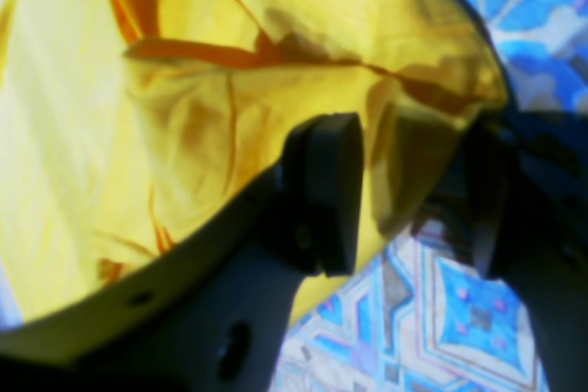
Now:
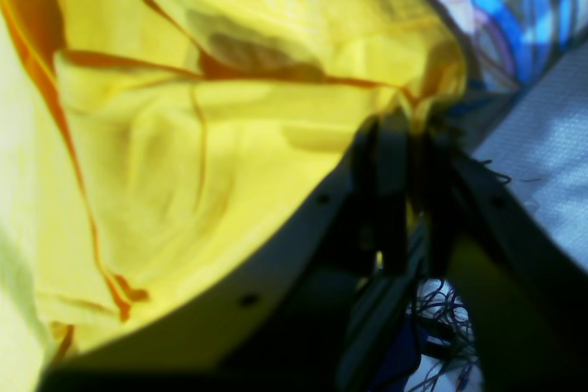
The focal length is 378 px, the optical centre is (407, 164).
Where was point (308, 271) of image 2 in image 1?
on the gripper
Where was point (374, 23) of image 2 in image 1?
moved
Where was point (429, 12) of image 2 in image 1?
moved
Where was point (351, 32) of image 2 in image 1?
moved
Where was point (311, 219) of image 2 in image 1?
on the gripper
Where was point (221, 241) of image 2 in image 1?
out of view
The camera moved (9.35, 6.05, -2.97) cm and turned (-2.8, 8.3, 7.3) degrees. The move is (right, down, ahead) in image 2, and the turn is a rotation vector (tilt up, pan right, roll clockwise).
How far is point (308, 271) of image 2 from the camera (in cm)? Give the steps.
Match in image 1: it moves with the camera, so can't triangulate
Depth by eye ≈ 6.3 cm
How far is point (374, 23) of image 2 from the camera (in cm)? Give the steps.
Match in image 1: it moved, so can't triangulate
Depth by eye ≈ 10.8 cm
